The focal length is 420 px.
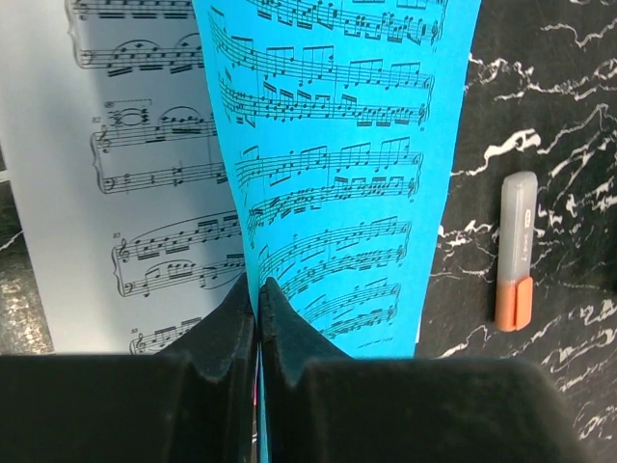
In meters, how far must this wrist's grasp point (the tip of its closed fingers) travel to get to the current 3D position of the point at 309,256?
0.06

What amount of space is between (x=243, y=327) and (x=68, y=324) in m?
0.11

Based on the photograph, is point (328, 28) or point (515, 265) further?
point (515, 265)

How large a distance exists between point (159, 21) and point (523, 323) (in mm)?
303

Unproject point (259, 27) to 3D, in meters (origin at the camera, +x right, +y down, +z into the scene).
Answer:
(-0.019, -0.079, 0.161)

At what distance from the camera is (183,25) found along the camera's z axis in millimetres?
154

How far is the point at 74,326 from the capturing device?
0.541 ft

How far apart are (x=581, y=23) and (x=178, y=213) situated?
0.27m

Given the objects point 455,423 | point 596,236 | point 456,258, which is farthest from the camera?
point 596,236

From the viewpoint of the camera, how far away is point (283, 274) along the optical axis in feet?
0.62

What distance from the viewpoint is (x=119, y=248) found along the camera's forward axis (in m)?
0.17

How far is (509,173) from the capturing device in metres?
0.28

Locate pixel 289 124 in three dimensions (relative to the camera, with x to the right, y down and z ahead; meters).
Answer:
(-0.008, -0.045, 0.176)

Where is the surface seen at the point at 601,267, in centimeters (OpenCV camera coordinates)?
(25.4, 3.2, 38.9)

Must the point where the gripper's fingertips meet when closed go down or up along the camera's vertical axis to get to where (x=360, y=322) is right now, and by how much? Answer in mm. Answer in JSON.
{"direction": "down", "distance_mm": 33}

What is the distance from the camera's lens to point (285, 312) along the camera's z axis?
0.351ft

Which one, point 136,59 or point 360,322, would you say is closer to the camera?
point 136,59

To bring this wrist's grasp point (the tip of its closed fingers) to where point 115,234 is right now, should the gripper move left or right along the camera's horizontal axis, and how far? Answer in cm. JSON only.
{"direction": "left", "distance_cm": 6.1}

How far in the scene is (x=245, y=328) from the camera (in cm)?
9.6

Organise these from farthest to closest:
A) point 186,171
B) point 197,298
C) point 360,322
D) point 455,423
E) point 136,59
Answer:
point 360,322 → point 197,298 → point 186,171 → point 136,59 → point 455,423

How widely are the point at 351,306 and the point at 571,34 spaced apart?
8.50 inches

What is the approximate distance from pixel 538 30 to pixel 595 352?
0.34 meters

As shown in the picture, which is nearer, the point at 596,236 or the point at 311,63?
the point at 311,63

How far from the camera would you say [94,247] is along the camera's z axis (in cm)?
16.0

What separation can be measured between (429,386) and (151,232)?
0.518 ft

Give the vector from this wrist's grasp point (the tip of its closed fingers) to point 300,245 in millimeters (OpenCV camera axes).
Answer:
(14, -13, 48)

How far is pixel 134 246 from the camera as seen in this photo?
0.554ft
